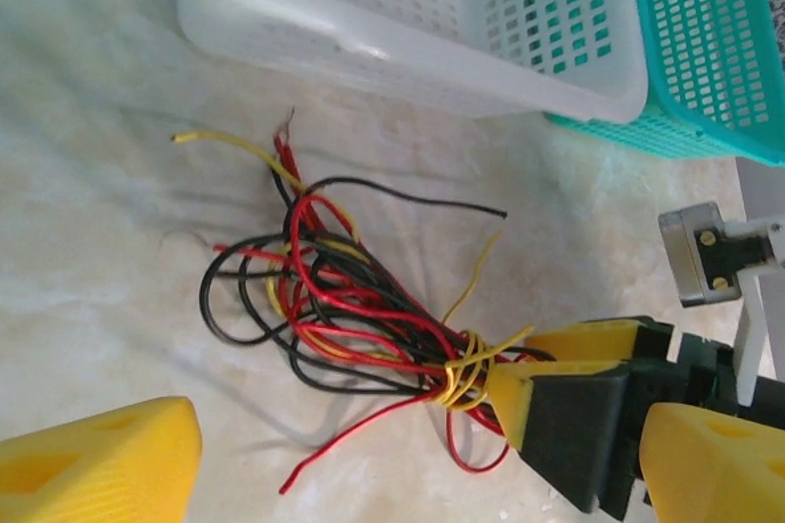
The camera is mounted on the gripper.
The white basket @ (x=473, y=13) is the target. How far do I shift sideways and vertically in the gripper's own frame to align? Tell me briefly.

You'd move 0.04 m to the right and 0.05 m up.

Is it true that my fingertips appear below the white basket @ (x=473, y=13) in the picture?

Yes.

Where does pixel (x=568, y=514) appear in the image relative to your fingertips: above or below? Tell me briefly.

Pixel (x=568, y=514) appears below the fingertips in the image.

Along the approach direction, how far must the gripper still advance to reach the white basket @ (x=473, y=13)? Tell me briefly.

That'd be 0.32 m.

